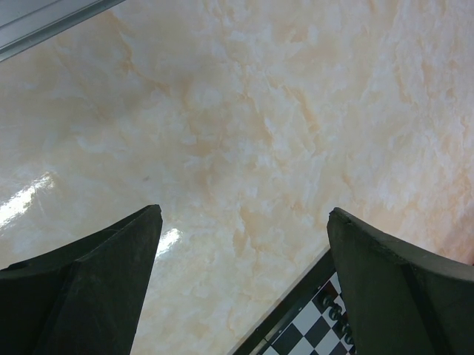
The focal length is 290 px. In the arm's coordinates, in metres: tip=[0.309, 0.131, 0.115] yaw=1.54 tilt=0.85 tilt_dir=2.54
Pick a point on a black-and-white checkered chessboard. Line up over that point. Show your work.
Black-and-white checkered chessboard: pixel (312, 334)
Where the gripper would land: (179, 182)
Offset right in the picture ≈ 0.145 m
Offset up in the picture ≈ -0.195 m
Picture right, in the arm's axes = (cos(yaw), sin(yaw)) = (cos(1.54), sin(1.54)) = (0.031, 1.000)
Picture up, in the arm's axes = (-sin(yaw), cos(yaw)) = (-1.000, 0.031)
Move = offset right × picture right + offset up × picture up = 0.145 × (0.031, 1.000) + (-0.195) × (-1.000, 0.031) = (0.199, 0.139) m
New position = tip + move = (0.309, 0.131) + (0.199, 0.139) = (0.508, 0.270) m
Length of the move = √(0.199² + 0.139²) = 0.243 m
Already lined up (within 0.02 m)? 0.243 ≥ 0.02, so no
